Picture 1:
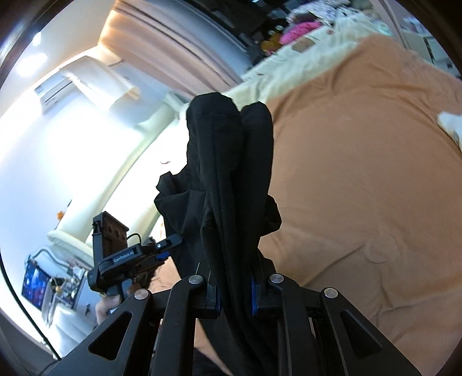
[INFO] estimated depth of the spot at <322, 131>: 20.4 inches
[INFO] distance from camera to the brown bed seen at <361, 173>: 12.8 inches
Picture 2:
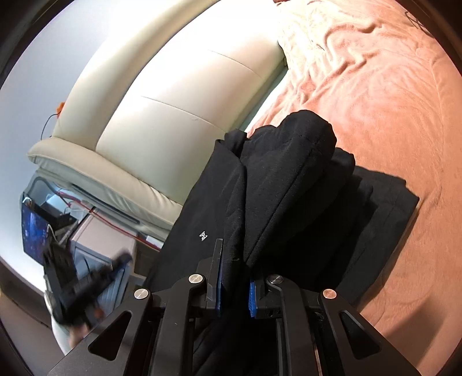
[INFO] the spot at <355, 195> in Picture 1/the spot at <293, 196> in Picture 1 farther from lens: The spot at <293, 196> in Picture 1
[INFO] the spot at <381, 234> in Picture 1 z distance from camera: 9.0 inches
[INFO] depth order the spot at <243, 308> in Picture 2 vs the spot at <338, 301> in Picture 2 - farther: The spot at <243, 308> in Picture 2
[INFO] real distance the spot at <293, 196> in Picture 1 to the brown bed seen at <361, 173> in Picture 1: 7.5 inches
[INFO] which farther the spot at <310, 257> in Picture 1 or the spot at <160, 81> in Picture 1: The spot at <160, 81> in Picture 1
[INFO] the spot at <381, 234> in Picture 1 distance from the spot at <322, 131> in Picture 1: 16.2 inches
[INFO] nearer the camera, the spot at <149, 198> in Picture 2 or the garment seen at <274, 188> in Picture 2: The garment seen at <274, 188> in Picture 2
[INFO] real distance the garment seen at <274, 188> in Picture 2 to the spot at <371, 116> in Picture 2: 8.1 inches
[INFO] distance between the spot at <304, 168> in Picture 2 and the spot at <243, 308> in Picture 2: 3.3 inches
